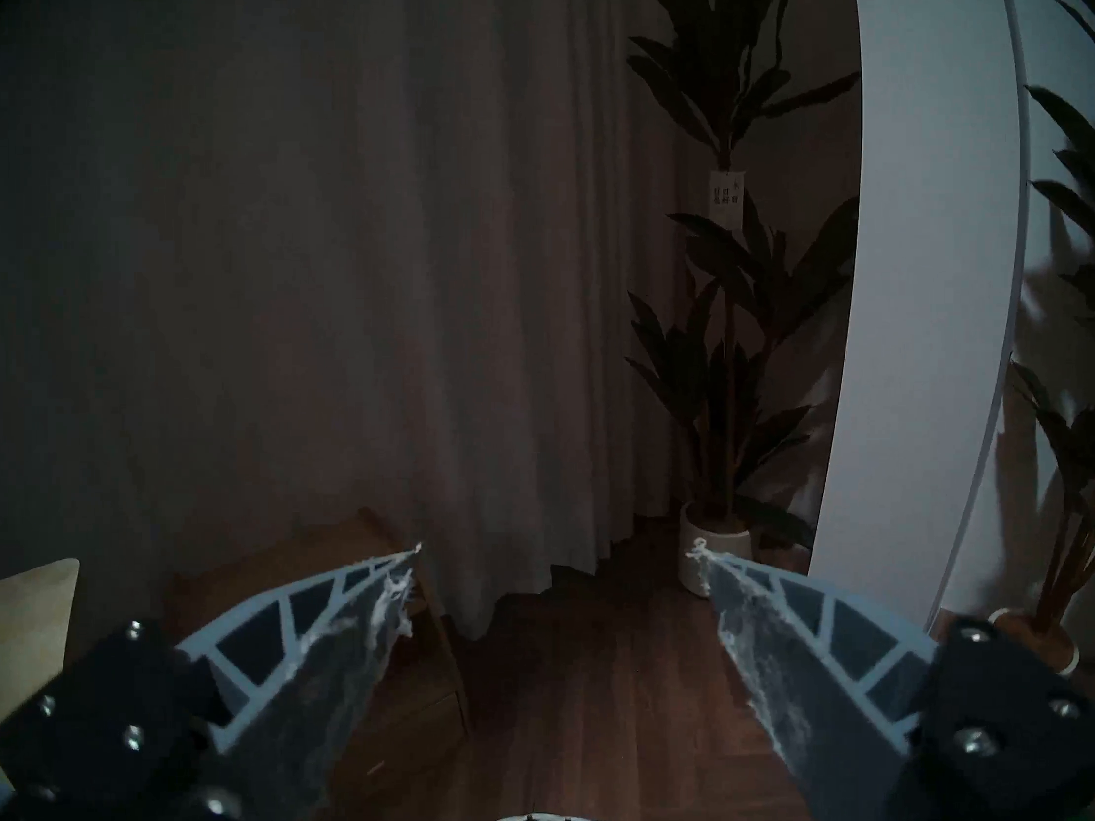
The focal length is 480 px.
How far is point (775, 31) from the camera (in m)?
1.083
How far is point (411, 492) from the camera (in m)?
1.059
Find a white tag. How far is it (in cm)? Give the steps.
Pixel: (726, 183)
Opposite edges: (724, 227), (727, 172)
Size in pixels = sqrt((727 - 724)**2 + (227 - 172)**2) = 55 px
Actual size ~ 11.9 cm
Distance from the camera = focal length * actual size / size in pixels = 480 * 11.9 / 55 = 103.9 cm
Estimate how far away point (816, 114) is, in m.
1.135
